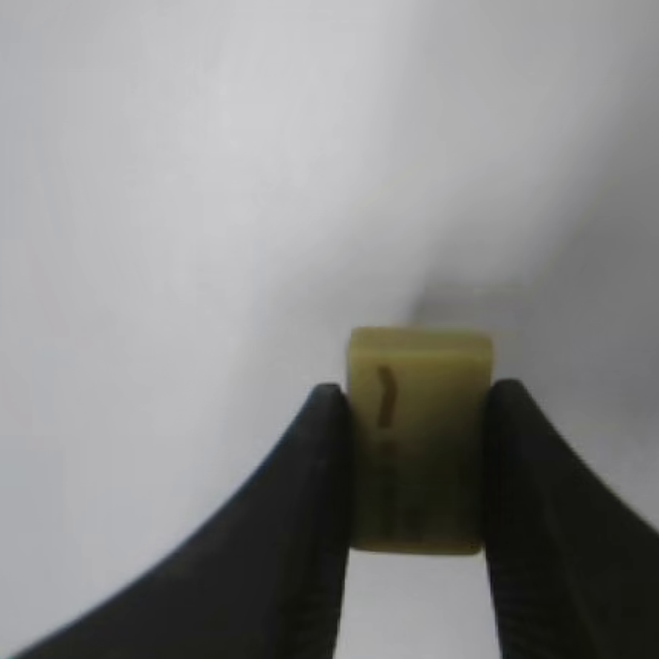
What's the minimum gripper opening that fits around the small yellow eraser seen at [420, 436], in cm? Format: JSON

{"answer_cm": 1.8}

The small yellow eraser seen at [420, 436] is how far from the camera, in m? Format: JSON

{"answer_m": 0.106}

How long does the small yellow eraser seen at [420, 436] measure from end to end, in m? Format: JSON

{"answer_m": 0.033}

